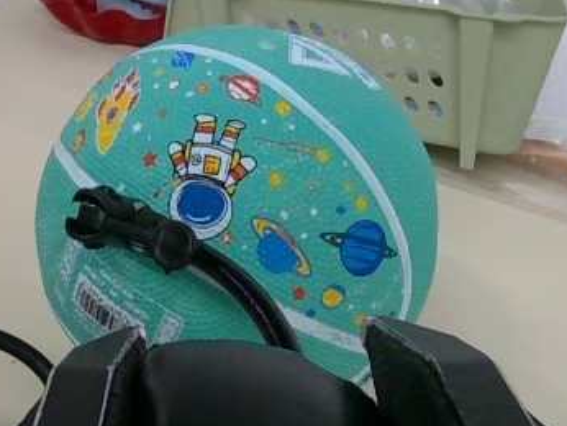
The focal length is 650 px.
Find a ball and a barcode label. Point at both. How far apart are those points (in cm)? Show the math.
Ball: at (254, 135), depth ≈ 21.6 cm
Barcode label: at (90, 302), depth ≈ 23.5 cm
Offset across the image ≈ 8.1 cm
Depth offset = 23.5 - 21.6 = 1.9 cm
Total distance = √(offset across the image² + depth offset²) = √(8.1² + 1.9²) = 8.3 cm
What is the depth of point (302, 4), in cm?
48.5
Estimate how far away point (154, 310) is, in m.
0.23
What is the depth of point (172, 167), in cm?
21.7
